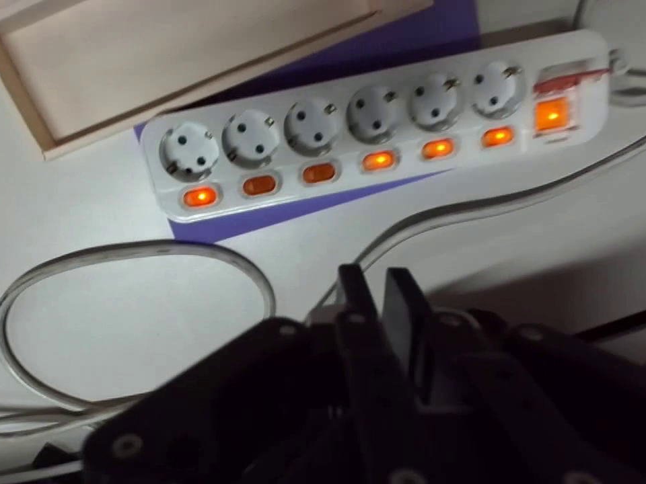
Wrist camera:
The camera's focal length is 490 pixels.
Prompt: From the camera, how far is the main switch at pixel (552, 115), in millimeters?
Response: around 350 millimeters

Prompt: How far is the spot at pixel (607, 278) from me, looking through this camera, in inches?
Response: around 17.5 inches

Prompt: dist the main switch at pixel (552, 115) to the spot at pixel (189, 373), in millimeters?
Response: around 329 millimeters

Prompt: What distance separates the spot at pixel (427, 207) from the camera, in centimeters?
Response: around 40.0 centimeters

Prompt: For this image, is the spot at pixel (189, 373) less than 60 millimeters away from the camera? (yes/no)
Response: no

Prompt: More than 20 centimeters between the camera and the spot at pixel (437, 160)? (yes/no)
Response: yes

